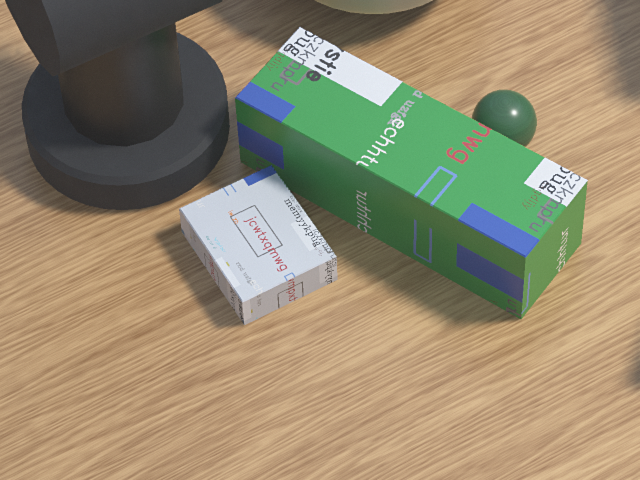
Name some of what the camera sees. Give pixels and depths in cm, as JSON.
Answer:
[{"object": "box", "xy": [412, 171], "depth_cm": 154.8}]

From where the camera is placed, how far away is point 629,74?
1.677m

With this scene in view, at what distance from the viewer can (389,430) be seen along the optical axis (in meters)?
1.522

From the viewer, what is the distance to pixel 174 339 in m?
1.564

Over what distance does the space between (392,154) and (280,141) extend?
7.9 cm

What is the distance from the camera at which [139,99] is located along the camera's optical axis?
1.575m

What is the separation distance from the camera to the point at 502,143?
5.114 feet

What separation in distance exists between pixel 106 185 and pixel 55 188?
47 millimetres

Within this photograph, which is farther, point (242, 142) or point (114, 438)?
point (242, 142)

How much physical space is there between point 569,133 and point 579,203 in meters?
0.110

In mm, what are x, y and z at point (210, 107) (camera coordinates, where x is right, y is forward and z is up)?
(-71, 1626, 86)

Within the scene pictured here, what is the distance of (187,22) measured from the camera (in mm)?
1714

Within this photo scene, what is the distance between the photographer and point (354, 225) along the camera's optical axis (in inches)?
63.35

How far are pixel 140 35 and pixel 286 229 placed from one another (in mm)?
159

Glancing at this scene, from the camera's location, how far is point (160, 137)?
5.290 feet

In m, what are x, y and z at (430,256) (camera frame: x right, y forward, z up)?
(0.070, 1.578, -0.010)

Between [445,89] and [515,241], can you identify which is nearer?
[515,241]
